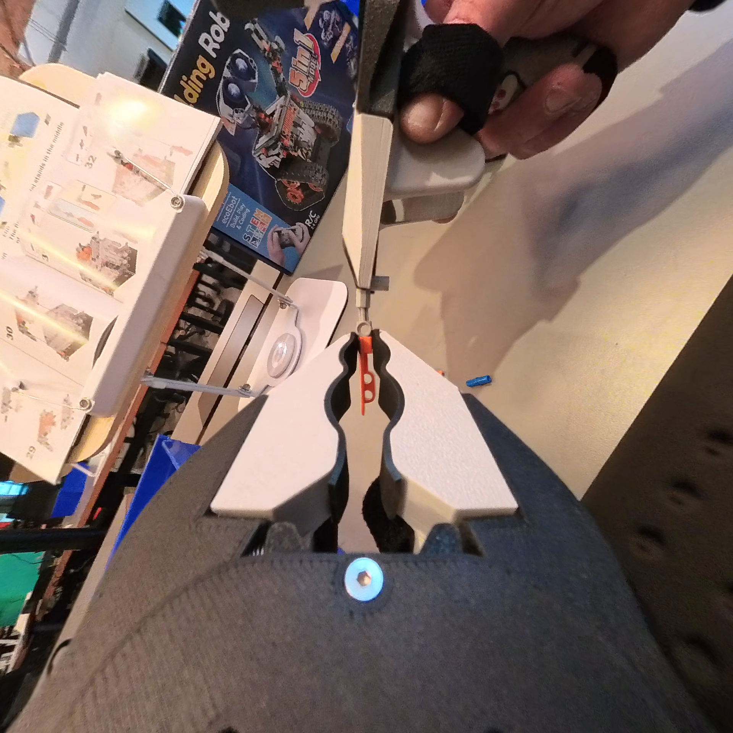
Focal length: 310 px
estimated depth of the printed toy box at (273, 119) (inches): 15
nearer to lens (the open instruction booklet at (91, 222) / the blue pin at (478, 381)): blue pin
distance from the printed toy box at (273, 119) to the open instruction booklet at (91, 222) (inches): 10
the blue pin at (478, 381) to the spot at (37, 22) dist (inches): 289
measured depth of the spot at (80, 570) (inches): 73
